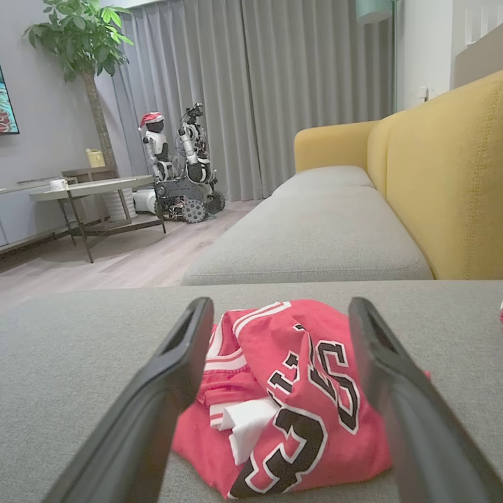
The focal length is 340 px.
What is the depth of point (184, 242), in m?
2.41
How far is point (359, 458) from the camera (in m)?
0.22
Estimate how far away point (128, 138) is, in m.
3.90
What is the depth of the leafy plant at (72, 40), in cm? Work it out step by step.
Actual size: about 84.5 cm
Edge pixels: (29, 40), (130, 40)
Size in the image = 130 - 29 = 101 px
Distance = focal length * actual size / size in the image = 340 * 84.5 / 101 = 284.5 cm
